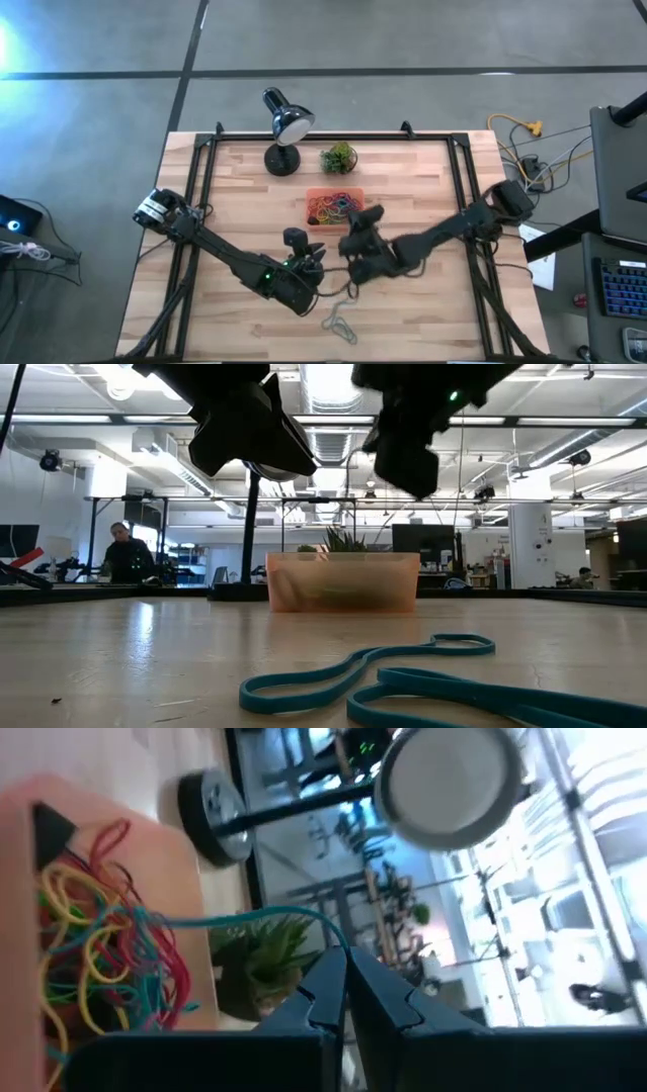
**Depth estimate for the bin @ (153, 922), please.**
Its depth is about 0.8 feet.

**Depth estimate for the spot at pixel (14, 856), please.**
Its depth is about 0.5 feet.

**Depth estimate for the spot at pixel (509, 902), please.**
Its depth is about 12.9 feet.

